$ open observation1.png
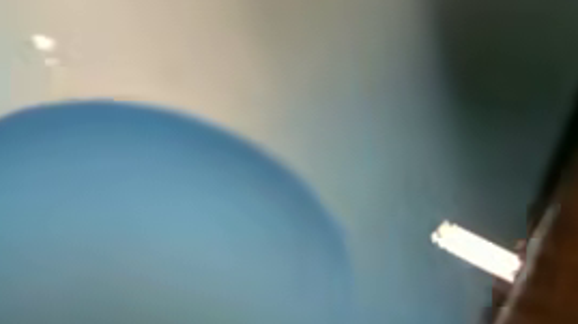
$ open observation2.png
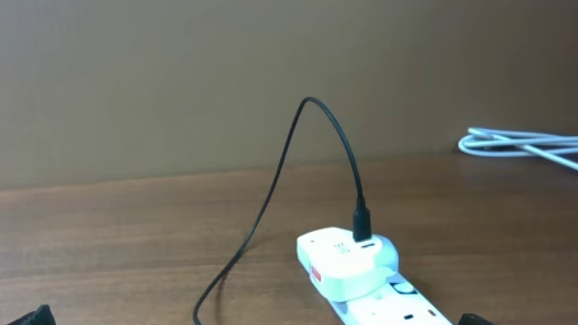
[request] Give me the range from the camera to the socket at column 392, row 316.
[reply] 30.7 cm
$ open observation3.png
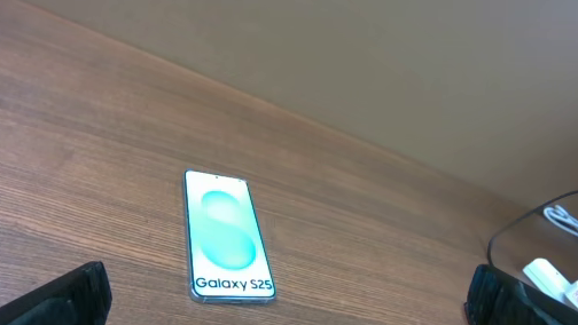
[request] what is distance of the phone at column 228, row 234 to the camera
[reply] 33.8 cm
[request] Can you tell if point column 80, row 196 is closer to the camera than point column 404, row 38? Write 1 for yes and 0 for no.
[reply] 1
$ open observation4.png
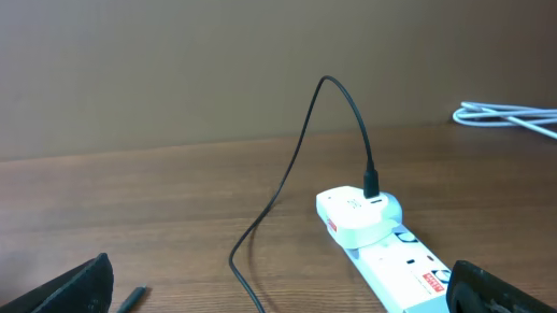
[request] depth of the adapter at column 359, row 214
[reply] 32.0 cm
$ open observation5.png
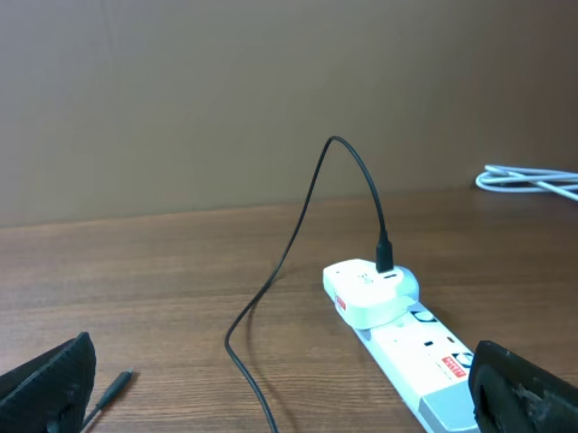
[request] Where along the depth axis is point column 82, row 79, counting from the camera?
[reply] 54.6 cm
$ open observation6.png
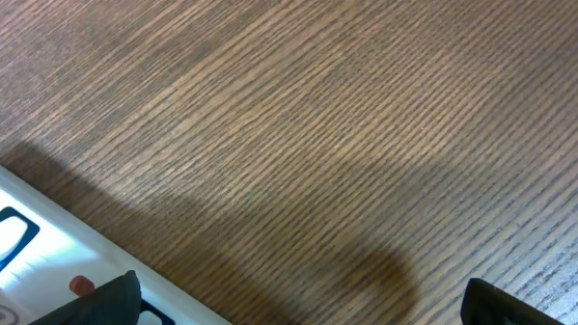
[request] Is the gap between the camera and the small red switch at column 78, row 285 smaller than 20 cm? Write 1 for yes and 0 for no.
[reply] 1
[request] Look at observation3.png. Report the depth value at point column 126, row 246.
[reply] 28.8 cm
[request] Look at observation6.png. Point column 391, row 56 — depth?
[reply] 12.8 cm
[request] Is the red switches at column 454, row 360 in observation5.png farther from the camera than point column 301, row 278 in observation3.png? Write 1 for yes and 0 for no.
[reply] 0
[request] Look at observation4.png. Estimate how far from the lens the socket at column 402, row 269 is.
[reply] 29.7 cm
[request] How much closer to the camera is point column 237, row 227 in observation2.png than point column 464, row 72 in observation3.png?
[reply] 14.7 cm
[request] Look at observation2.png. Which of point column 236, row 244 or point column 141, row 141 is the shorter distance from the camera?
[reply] point column 236, row 244
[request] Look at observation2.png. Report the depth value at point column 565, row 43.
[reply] 60.5 cm
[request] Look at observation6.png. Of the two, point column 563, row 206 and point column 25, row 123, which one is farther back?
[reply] point column 25, row 123
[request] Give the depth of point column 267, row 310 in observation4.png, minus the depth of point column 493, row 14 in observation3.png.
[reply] -26.3 cm
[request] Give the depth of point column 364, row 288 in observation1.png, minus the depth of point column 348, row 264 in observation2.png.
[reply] -24.3 cm
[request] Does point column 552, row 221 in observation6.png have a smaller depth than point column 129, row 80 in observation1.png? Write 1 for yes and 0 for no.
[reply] 0
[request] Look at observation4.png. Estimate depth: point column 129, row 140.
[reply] 64.3 cm
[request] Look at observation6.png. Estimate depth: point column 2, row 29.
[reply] 14.9 cm
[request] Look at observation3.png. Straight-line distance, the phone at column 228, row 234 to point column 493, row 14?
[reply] 53.5 cm
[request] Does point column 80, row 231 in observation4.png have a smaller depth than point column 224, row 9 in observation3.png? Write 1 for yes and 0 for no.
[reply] 1
